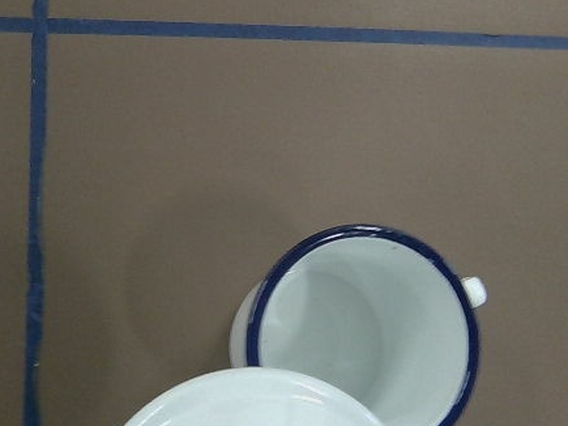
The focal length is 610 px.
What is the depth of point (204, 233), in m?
0.372
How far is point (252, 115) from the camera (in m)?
0.386
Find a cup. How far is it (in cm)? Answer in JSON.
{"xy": [362, 310], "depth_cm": 36.5}
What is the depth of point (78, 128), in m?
0.370
